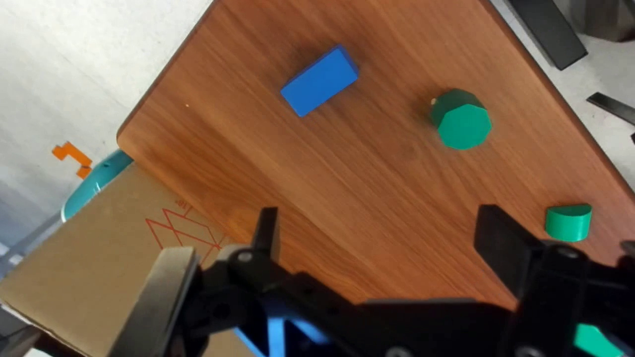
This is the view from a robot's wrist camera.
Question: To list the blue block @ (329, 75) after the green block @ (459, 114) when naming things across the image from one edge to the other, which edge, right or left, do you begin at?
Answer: Right

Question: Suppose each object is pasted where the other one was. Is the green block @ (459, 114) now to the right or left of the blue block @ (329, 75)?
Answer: Left

